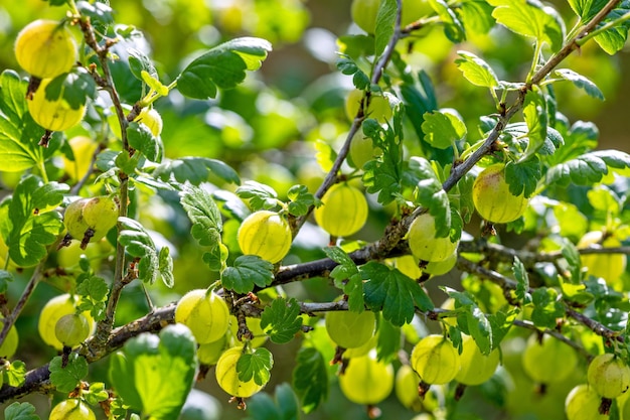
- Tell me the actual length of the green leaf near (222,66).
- 1.3 inches.
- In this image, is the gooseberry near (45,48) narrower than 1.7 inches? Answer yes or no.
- Yes.
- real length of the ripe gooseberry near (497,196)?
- 0.7 inches.
